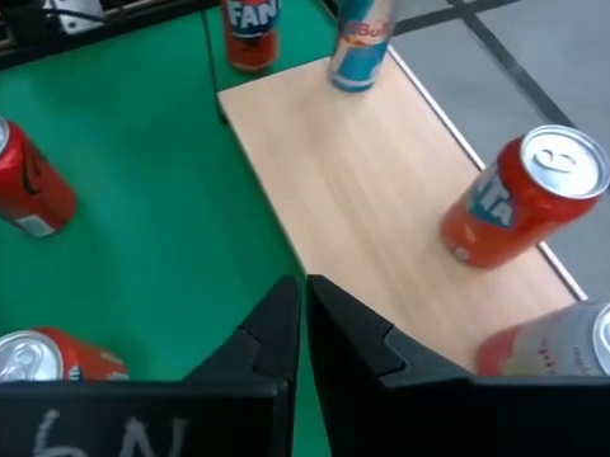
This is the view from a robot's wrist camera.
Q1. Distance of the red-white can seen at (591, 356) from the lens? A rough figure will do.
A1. 22 cm

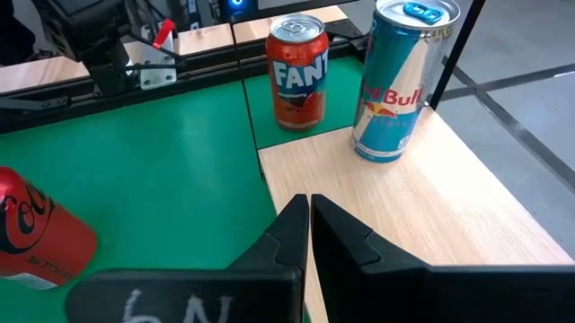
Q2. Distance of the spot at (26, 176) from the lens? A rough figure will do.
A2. 35 cm

